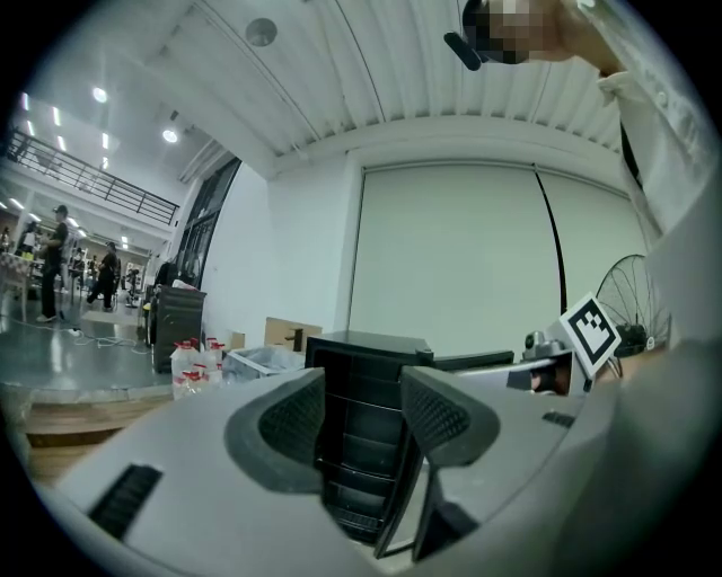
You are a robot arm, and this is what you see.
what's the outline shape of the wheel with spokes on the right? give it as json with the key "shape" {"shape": "round"}
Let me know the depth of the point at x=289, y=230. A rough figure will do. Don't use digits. One thousand five hundred eighteen millimetres
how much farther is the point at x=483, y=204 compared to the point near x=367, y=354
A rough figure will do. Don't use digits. Six hundred ninety-six millimetres
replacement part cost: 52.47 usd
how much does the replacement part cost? the replacement part costs 52.47 usd.
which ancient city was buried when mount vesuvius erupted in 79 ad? pompeii was buried by that eruption, along with nearby herculaneum.
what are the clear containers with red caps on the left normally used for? they're normally used for holding liquids.
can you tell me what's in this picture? it's a fisheye view from a gripper with two dark fingers in a big white workshop-like room, with a black piece of furniture ahead, a person in a light shirt on the right and more people off to the left.
